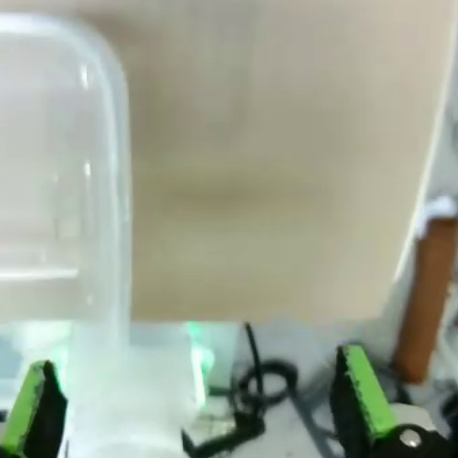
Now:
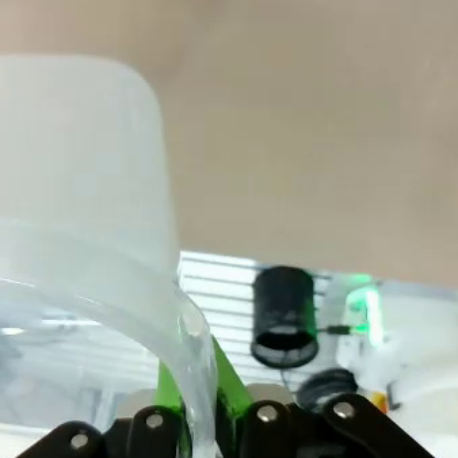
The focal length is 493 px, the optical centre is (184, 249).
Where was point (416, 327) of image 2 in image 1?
[95, 378]
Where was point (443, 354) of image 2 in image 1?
[120, 405]
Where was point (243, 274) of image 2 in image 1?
out of view
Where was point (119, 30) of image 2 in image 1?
out of view
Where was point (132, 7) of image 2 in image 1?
out of view
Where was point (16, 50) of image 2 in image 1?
out of view
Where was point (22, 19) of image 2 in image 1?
out of view
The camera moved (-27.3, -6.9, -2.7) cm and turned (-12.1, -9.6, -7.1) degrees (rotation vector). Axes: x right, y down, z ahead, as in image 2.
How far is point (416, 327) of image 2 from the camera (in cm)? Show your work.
In image 1: (95, 378)
Lens distortion: too large to triangulate
Depth by eye ≈ 50.3 cm
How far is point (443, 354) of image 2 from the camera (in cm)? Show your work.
In image 1: (120, 405)
Lens distortion: too large to triangulate
Depth by eye ≈ 47.0 cm
